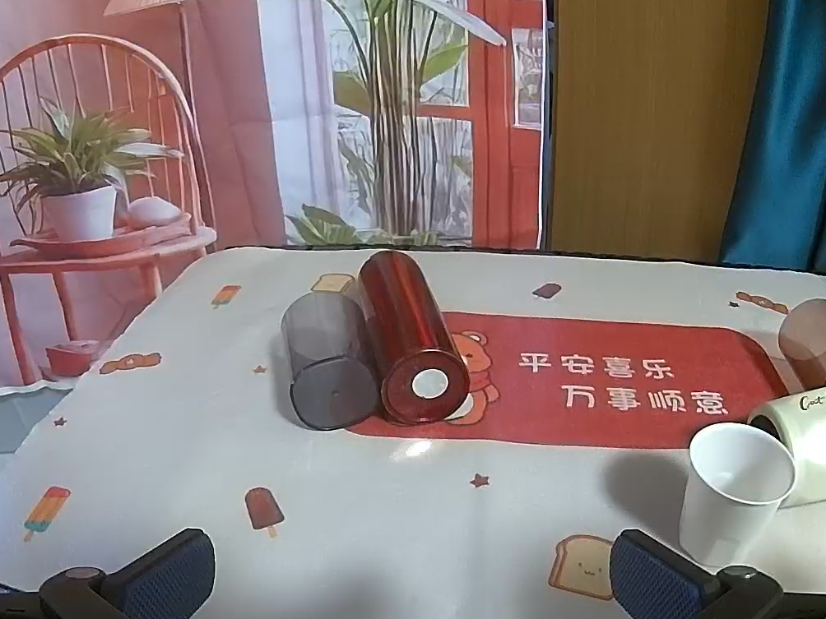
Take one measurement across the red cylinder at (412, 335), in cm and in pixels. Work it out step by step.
Physical span ≈ 5.5 cm
Edge pixels: (372, 344), (446, 328)
Apparent span = √((446 − 372)² + (344 − 328)²) = 76 px
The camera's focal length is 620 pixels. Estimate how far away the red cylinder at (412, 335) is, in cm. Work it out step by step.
Distance = focal length × physical span / apparent span = 620 × 5.5 / 76 = 44.9 cm
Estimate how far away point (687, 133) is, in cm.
64.3
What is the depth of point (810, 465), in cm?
31.2
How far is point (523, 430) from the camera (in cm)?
43.0
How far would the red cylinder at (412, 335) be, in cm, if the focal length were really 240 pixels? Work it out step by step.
Distance = focal length × physical span / apparent span = 240 × 5.5 / 76 = 17.4 cm
